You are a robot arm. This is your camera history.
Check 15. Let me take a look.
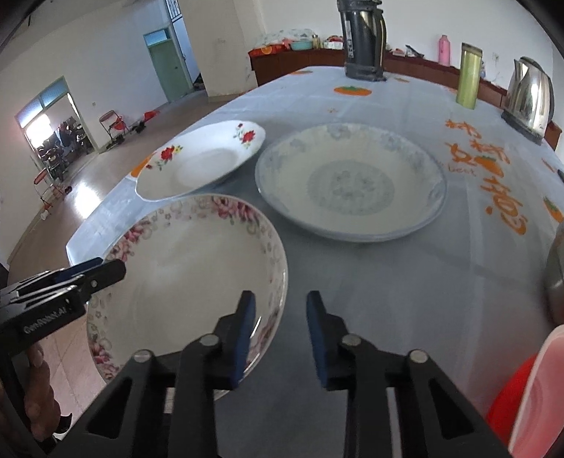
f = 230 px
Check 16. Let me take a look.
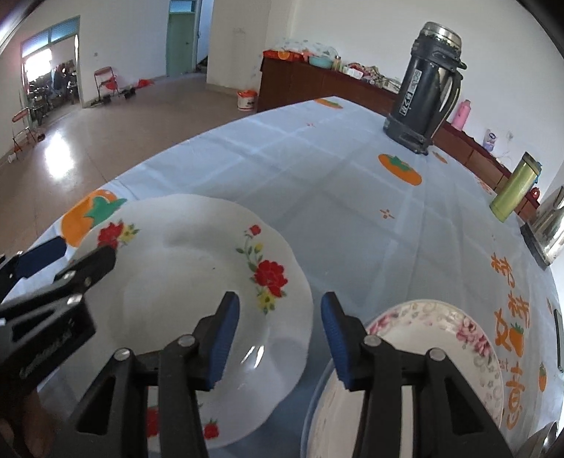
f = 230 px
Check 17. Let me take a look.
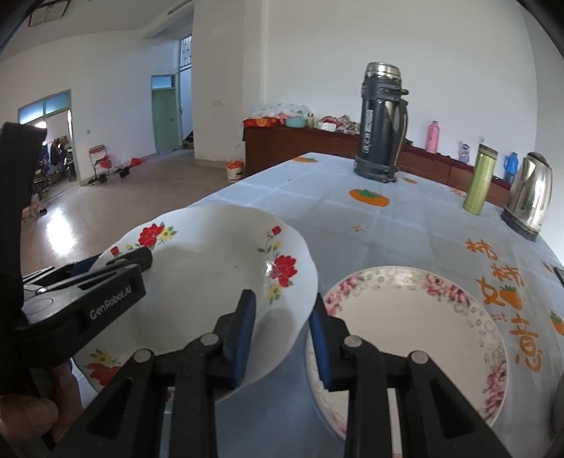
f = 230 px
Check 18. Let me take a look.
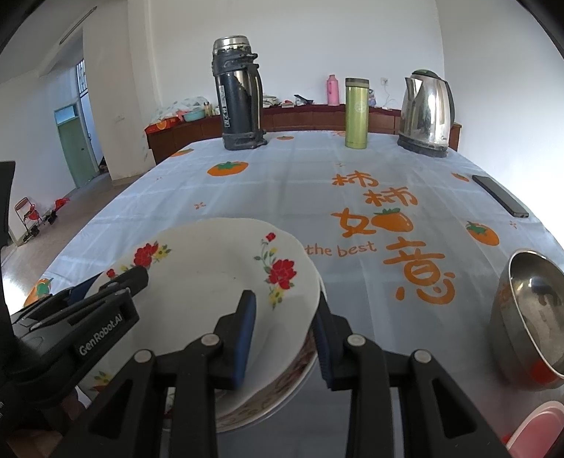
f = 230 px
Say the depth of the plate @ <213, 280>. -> ~6.6 inches
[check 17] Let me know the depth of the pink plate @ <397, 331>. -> ~6.4 inches
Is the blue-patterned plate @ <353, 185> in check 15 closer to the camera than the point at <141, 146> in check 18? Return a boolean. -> true
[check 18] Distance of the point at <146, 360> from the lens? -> ~2.3 inches
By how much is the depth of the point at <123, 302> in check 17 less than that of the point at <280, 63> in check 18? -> 75.8 inches
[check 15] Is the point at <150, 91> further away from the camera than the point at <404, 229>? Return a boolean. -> true
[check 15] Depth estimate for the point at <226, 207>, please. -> ~7.1 inches
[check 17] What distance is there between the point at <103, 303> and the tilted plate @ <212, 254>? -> ~4.3 inches
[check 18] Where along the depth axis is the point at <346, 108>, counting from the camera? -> ~19.3 inches
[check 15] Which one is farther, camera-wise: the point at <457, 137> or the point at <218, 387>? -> the point at <457, 137>
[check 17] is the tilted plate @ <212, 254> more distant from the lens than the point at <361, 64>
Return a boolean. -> false
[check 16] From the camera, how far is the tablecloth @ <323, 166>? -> ~11.4 inches
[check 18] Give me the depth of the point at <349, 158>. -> ~17.9 inches
